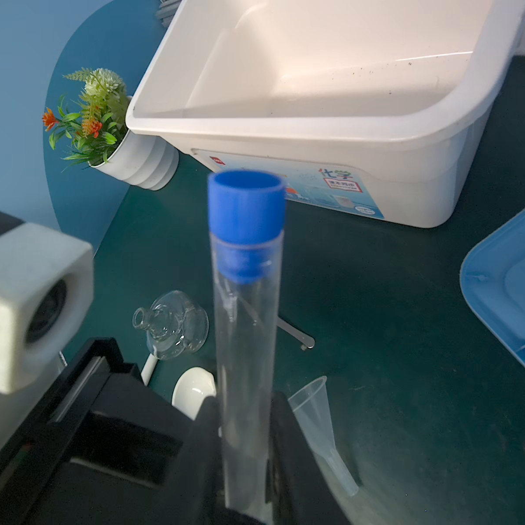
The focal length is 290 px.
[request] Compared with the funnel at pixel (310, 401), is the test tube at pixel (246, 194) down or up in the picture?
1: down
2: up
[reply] 2
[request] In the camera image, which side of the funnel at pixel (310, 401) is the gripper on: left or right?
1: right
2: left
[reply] 2
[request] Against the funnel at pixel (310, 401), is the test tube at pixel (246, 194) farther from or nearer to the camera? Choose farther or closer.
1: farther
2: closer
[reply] 2
